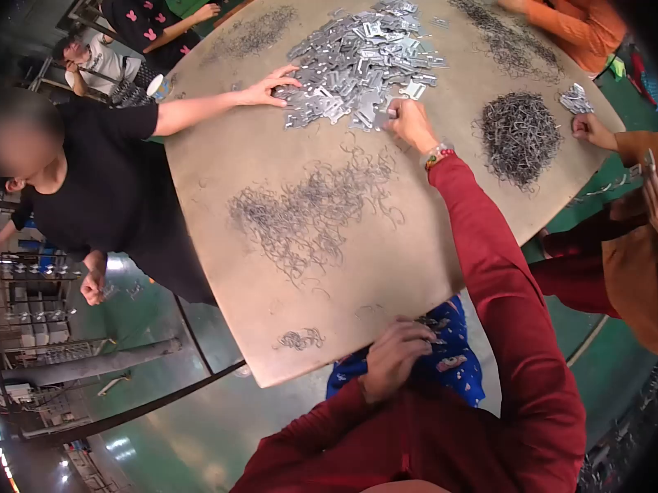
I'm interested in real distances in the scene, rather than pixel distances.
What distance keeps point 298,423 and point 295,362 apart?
0.456 feet

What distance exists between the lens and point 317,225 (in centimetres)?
47.7

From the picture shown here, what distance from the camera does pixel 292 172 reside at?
502 millimetres

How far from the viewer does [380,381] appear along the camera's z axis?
0.29 m

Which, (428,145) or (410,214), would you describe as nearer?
(428,145)

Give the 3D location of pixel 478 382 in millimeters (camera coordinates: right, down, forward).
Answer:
(338, 297, 429)

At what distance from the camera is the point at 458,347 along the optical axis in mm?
513

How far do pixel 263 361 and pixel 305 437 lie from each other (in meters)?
0.22

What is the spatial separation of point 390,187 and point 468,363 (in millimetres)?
418

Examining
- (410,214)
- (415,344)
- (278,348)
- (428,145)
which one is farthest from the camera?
(278,348)

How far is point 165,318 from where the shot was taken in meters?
1.52

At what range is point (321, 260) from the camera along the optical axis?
1.544 feet

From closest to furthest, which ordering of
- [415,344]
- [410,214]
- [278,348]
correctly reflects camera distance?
[415,344], [410,214], [278,348]

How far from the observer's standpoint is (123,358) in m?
1.15

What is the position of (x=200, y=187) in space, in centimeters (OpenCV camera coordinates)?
(-32.9, -15.5, 58.0)

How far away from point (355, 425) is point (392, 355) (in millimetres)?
129

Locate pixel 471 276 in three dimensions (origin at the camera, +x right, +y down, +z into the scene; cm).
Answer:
(18.8, 3.8, 29.4)

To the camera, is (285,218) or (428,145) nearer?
(428,145)

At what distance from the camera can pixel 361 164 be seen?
45.9 cm

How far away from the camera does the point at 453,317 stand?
0.64 meters

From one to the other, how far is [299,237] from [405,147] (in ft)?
0.88

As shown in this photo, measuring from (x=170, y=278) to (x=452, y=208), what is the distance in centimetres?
84.3

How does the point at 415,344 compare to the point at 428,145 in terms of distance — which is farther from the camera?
the point at 428,145
